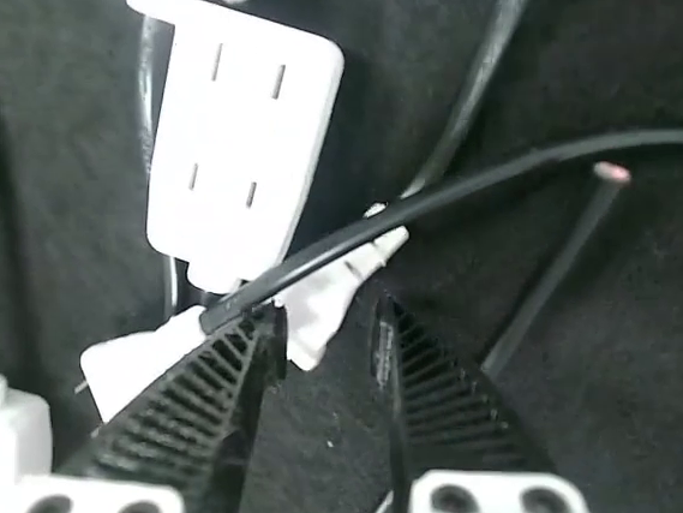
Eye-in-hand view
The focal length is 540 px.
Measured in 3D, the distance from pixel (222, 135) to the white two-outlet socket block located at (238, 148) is 0.4 centimetres.
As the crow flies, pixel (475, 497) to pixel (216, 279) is 6.4 centimetres.
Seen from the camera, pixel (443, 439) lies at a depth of 9.0 centimetres.
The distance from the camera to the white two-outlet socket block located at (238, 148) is 10.2 centimetres.
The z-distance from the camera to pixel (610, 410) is 12.9 centimetres.
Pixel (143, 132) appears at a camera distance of 12.2 centimetres.
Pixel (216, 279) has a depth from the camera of 11.3 centimetres.
